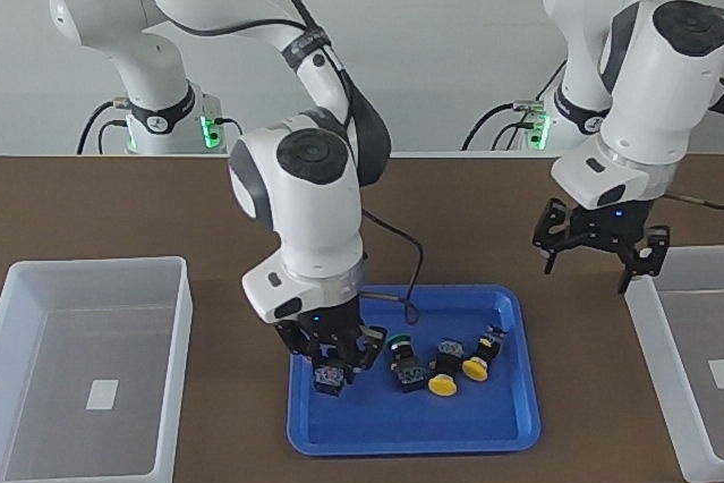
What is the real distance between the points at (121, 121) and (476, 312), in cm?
80.6
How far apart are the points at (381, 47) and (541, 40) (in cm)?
41.1
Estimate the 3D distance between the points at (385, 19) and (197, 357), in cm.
110.5
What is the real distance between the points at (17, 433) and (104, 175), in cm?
48.3
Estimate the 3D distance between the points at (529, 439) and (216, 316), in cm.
48.5
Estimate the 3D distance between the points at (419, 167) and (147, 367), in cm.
57.7
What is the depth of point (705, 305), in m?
1.07
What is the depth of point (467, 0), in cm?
169.9
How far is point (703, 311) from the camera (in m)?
1.06
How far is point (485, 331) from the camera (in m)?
1.01
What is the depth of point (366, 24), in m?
1.75
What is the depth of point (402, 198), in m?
1.19
